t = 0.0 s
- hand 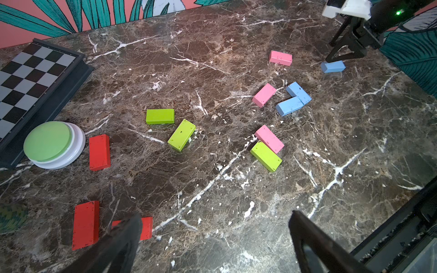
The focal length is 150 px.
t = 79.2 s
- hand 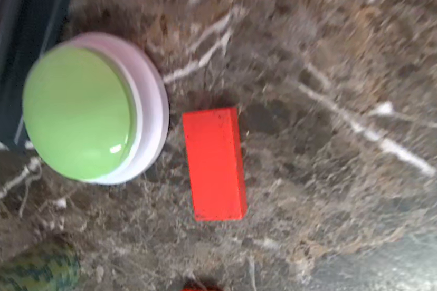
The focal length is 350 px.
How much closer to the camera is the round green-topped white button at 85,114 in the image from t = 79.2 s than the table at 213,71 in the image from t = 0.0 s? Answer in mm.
214 millimeters
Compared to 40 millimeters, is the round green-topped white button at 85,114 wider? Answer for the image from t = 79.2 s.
yes
